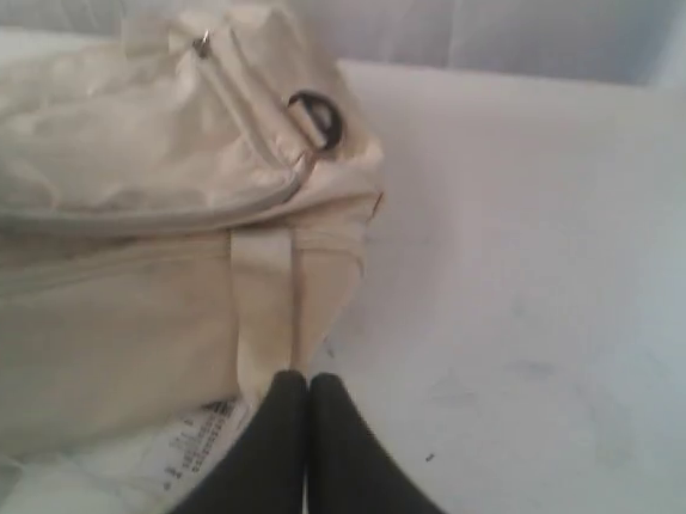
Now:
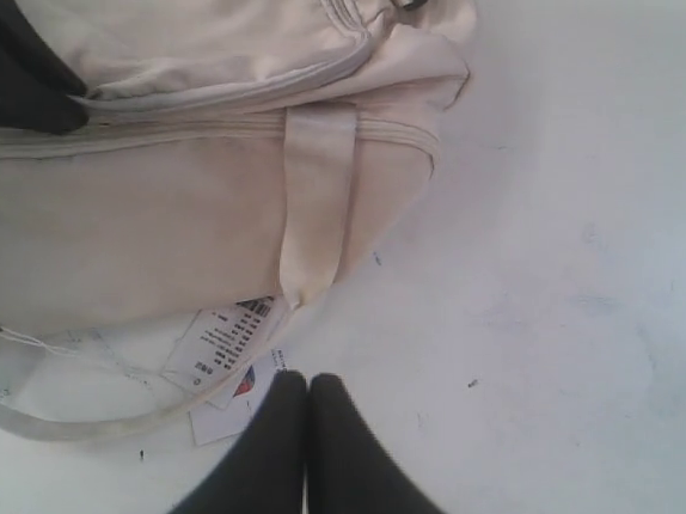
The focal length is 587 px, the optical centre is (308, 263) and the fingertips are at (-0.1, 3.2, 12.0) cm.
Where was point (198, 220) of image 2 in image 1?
[158, 331]
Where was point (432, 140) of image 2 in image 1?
[358, 245]
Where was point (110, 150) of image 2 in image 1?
[73, 275]
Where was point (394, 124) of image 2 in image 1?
[324, 236]
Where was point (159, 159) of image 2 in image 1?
[118, 280]
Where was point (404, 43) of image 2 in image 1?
[325, 175]
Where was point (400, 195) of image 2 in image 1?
[338, 294]
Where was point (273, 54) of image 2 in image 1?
[216, 189]
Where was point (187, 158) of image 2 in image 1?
[143, 279]
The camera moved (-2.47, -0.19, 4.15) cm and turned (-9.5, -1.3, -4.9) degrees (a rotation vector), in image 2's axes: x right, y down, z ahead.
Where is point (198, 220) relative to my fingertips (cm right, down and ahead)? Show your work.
Match in image 1: (158, 331)
Lens distortion: small
Without the rotation = (158, 331) rotated by (9.5, 1.3, 4.9) degrees = (172, 221)
Disparity in x = 172 − 198 = -26 px
Pixels from centre = 172 − 308 = -136 px
Depth = (focal length × move right − pixels from centre × move ahead) / disparity = (587 × (-2.47) − (-136) × 4.15) / (-26) = (-1449.89 − (-564.4)) / (-26) = -885.49 / (-26) = 34.1 cm
Right of the camera = (x − centre x) × depth / focal length = (198 − 308) × 34.1 / 587 = -6.4 cm
Down from the camera = (y − centre y) × depth / focal length = (220 − 263) × 34.1 / 587 = -2.5 cm
From the fingertips = (right, down, depth) − fingertips = (-6.4, -2.5, 34.1) − (-0.1, 3.2, 12.0) = (-6.3, -5.7, 22.1) cm
Between the fingers? no
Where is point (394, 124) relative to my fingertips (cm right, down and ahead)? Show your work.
Match in image 1: (324, 236)
Lens distortion: small
Without the rotation = (324, 236) rotated by (9.5, 1.3, 4.9) degrees = (344, 139)
Disparity in x = 344 − 394 = -50 px
Pixels from centre = 344 − 308 = 36 px
Depth = (focal length × move right − pixels from centre × move ahead) / disparity = (587 × (-2.47) − 36 × 4.15) / (-50) = (-1449.89 − 149.4) / (-50) = -1599.29 / (-50) = 32.0 cm
Right of the camera = (x − centre x) × depth / focal length = (394 − 308) × 32.0 / 587 = 4.7 cm
Down from the camera = (y − centre y) × depth / focal length = (124 − 263) × 32.0 / 587 = -7.6 cm
From the fingertips = (right, down, depth) − fingertips = (4.7, -7.6, 32.0) − (-0.1, 3.2, 12.0) = (4.8, -10.8, 20.0) cm
Between the fingers? no
